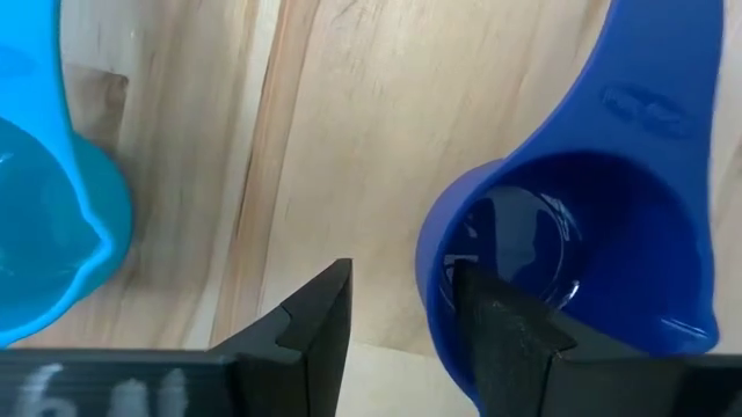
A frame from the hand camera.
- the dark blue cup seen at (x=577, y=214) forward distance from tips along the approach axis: 21 mm
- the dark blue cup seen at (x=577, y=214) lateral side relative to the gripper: Right
